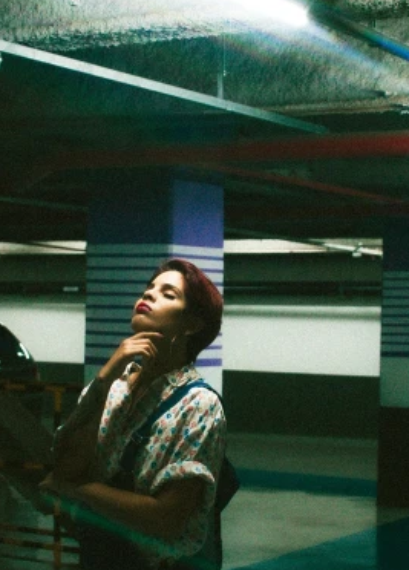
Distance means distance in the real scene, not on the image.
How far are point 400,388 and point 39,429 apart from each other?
5318 mm

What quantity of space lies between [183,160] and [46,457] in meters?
3.10

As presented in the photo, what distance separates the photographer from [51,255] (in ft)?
75.8

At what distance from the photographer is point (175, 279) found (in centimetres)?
347

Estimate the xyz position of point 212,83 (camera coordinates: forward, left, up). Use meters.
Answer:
(7.87, -0.05, 1.24)

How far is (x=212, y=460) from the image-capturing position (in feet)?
10.8

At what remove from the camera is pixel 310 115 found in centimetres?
874

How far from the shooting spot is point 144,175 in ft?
34.4

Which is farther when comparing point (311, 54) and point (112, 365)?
point (311, 54)

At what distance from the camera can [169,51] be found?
7598 millimetres

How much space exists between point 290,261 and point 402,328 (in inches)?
284

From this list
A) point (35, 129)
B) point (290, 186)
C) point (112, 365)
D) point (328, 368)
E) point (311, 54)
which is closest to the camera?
point (112, 365)

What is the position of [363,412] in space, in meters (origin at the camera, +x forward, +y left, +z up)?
(21.66, -2.65, -2.13)

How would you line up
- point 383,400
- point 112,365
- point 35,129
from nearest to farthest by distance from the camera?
point 112,365, point 35,129, point 383,400

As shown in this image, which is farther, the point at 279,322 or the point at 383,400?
the point at 279,322

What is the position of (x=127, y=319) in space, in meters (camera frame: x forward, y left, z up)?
(10.70, 0.64, -0.29)

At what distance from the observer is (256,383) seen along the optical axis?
2255cm

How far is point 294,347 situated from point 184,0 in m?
16.8

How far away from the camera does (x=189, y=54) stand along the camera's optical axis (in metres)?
7.57

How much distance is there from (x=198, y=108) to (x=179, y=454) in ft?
16.6

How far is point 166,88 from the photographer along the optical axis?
6447mm

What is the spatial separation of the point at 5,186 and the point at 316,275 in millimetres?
11315
